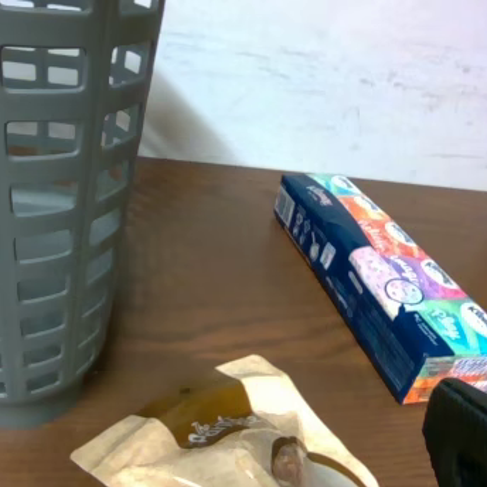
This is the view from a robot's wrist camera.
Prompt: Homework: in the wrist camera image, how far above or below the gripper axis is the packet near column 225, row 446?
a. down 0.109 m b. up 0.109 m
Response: a

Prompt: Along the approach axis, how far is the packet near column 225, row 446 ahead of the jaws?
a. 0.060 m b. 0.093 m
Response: b

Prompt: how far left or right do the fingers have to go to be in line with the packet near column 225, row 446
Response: right 0.019 m

